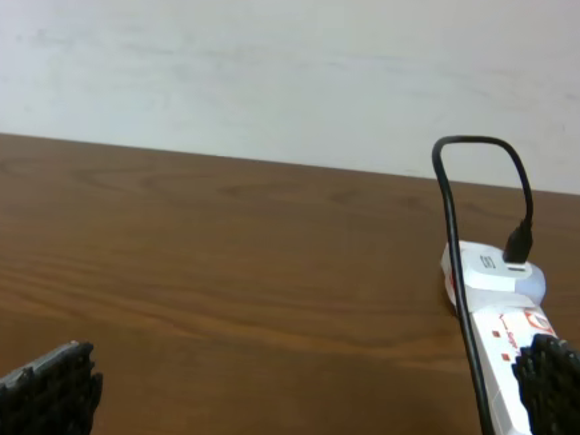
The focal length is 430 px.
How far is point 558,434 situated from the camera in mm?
79

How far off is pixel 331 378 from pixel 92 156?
47.7cm

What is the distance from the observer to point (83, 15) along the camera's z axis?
559mm

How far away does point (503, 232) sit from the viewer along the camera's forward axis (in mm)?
473

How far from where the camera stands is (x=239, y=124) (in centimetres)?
60.4

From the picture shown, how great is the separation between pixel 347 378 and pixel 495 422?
0.095 meters

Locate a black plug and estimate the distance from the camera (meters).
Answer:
[522,239], 0.327 meters

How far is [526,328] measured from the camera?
31.1 cm

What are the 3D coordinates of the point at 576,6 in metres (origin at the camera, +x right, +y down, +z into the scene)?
(0.326, -0.240, 0.484)

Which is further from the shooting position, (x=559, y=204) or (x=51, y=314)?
(x=559, y=204)

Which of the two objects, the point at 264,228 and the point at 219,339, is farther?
the point at 264,228

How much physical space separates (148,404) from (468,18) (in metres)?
0.518

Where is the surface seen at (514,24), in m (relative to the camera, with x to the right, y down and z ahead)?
(0.263, -0.226, 0.502)

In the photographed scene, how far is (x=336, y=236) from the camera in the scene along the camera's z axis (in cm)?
45.1

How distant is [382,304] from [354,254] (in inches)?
2.98

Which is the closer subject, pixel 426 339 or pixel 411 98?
pixel 426 339

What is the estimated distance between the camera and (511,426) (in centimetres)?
24.8

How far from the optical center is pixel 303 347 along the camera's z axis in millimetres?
316
